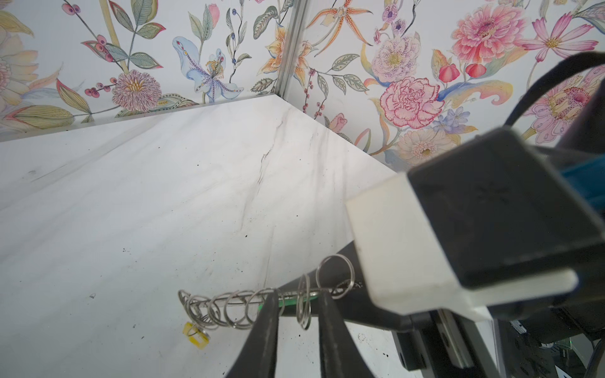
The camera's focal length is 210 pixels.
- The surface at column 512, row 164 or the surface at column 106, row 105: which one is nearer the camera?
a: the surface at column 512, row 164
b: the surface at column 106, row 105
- a
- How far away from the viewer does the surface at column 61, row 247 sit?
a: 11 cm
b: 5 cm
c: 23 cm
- c
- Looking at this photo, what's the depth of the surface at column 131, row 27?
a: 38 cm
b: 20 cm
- a
